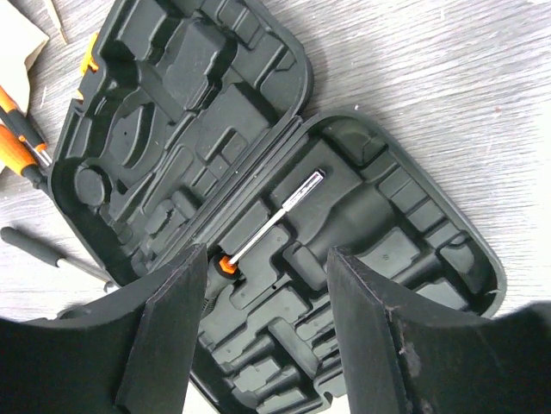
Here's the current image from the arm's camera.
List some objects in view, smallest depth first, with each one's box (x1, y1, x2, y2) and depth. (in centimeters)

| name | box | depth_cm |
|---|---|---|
| black handled screwdriver | [202, 170, 325, 317] | 25.0 |
| black plastic tool case | [51, 0, 505, 413] | 25.4 |
| orange and black screwdriver | [0, 86, 52, 166] | 33.5 |
| orange and black screwdriver | [0, 125, 47, 194] | 34.6 |
| black handled screwdriver | [0, 227, 118, 292] | 37.7 |

